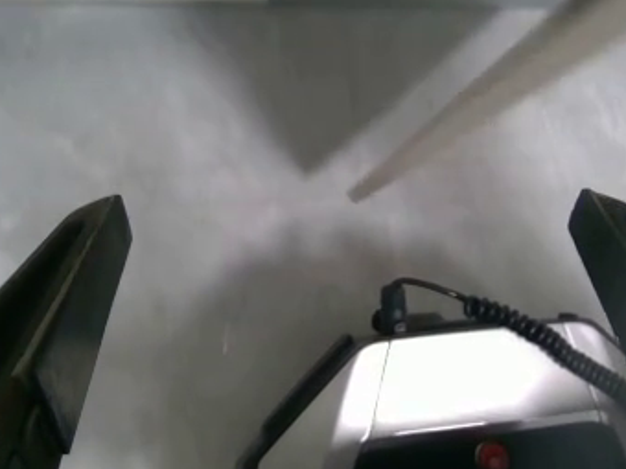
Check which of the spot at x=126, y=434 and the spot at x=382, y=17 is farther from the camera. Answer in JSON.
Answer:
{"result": "spot at x=382, y=17"}
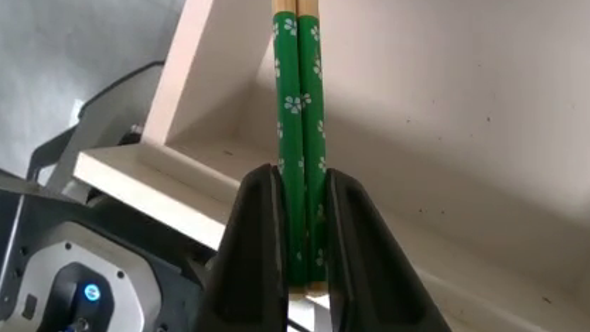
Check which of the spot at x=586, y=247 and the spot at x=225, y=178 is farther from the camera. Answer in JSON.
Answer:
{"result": "spot at x=586, y=247"}
